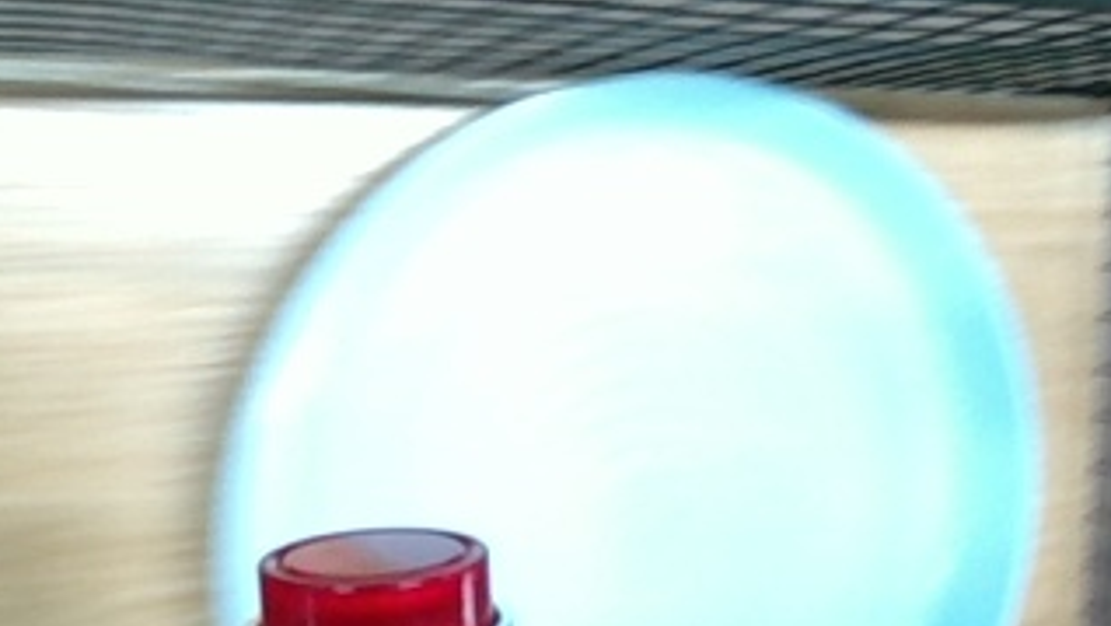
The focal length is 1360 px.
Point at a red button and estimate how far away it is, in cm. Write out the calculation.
Position in the image: (375, 596)
Edge pixels: (265, 602), (488, 588)
Size in pixels = sqrt((488 - 265)^2 + (602 - 588)^2) = 223 px
Actual size ≈ 2.2 cm
Distance from the camera = focal length * actual size / size in pixels = 1360 * 2.2 / 223 = 13.4 cm
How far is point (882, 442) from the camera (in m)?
0.328
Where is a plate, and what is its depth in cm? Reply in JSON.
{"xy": [662, 333], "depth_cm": 30.2}
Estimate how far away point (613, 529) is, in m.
0.306
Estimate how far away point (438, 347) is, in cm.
28.1
